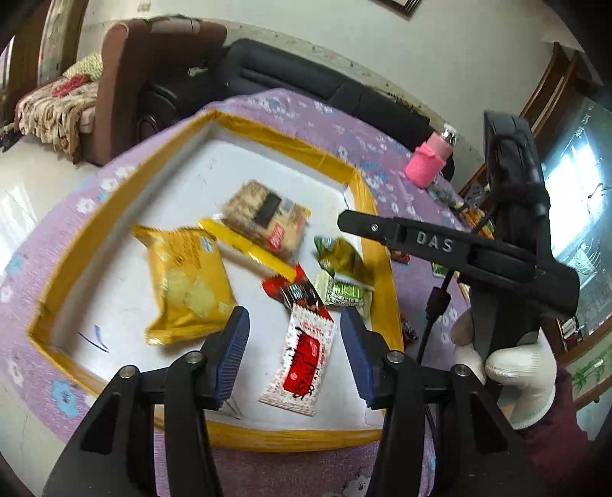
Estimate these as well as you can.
Give me the depth of the point at (x=241, y=138). Measure in mm.
about 285 millimeters
whats closer to the camera the point at (x=435, y=373) or the point at (x=484, y=193)
the point at (x=435, y=373)
Guess how far the point at (x=301, y=282) is from the lens. Measure in mm.
about 180 millimeters
For the point at (x=261, y=294) and the point at (x=263, y=122), whose distance to the camera is larger?
the point at (x=263, y=122)
distance camera the point at (x=366, y=215)
Measure in mm.
about 161 millimeters
How far is the point at (x=301, y=282) to the point at (x=484, y=193)? Measure in mm.
about 646 millimeters
